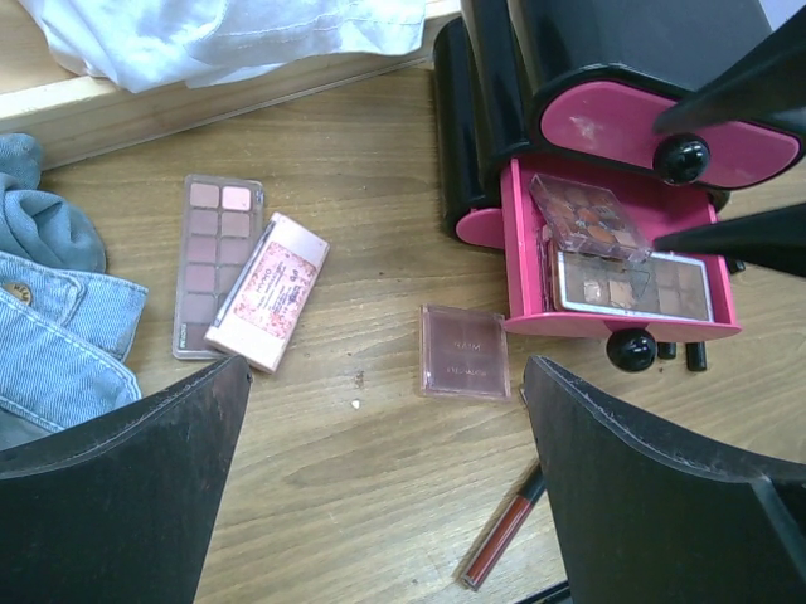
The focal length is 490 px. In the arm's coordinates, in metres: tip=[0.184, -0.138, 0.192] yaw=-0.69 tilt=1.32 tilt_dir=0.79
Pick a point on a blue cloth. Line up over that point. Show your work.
Blue cloth: pixel (45, 232)
Going straight down, the gripper lands at: (299, 453)
Offset right in the image ≈ -0.154 m
Offset up in the image ≈ 0.105 m
Image right, in the arm's axes = (cos(yaw), sin(yaw)) = (cos(-0.69), sin(-0.69)) = (0.771, -0.637)
Image up, in the arm's axes = (-sin(yaw), cos(yaw)) = (0.637, 0.771)
Move = offset right × image right + offset up × image up = -0.154 × (0.771, -0.637) + 0.105 × (0.637, 0.771) = (-0.052, 0.179) m
Goal = tip + move = (0.184, -0.138) + (-0.052, 0.179) = (0.132, 0.041) m
Length of the move = √((-0.052)² + 0.179²) = 0.186 m
Lined up before the move (within 0.02 m)? 0.186 ≥ 0.02, so no
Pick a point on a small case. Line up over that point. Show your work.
Small case: pixel (462, 342)
Going straight down, the gripper lands at: (299, 453)
Offset right in the image ≈ 0.109 m
Offset up in the image ≈ 0.083 m
Image right, in the arm's axes = (cos(yaw), sin(yaw)) = (cos(-0.69), sin(-0.69)) = (0.771, -0.637)
Image up, in the arm's axes = (-sin(yaw), cos(yaw)) = (0.637, 0.771)
Move = offset right × image right + offset up × image up = 0.109 × (0.771, -0.637) + 0.083 × (0.637, 0.771) = (0.137, -0.005) m
Goal = tip + move = (0.184, -0.138) + (0.137, -0.005) = (0.321, -0.143) m
Length of the move = √(0.137² + (-0.005)²) = 0.137 m
Lined up before the move (within 0.02 m)? 0.137 ≥ 0.02, so no
